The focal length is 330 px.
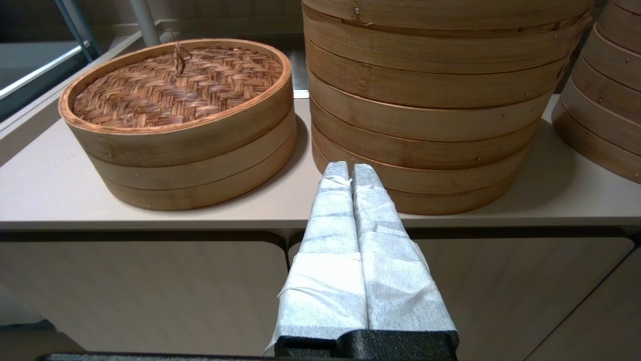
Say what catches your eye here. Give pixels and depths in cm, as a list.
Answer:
- pale cabinet doors (140, 286): 44.7 cm

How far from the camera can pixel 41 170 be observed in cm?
43.8

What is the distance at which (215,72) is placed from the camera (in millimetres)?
408

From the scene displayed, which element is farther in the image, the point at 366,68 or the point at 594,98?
the point at 594,98

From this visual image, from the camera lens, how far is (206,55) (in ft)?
1.465

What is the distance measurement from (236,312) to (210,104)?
30.5 cm

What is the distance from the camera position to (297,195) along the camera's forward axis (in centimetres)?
38.2

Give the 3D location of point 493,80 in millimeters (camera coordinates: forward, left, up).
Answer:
(258, -137, 84)

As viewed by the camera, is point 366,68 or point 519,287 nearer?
point 366,68

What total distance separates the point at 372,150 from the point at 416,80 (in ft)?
0.281

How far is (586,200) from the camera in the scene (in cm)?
35.7

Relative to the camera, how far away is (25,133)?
0.482 metres

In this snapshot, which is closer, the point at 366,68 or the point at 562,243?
the point at 366,68

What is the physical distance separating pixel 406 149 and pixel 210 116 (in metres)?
0.194

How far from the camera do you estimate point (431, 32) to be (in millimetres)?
240

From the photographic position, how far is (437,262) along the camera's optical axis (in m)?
0.400

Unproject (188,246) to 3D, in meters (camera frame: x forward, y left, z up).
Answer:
(0.383, 0.157, -0.072)

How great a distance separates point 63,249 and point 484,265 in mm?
519
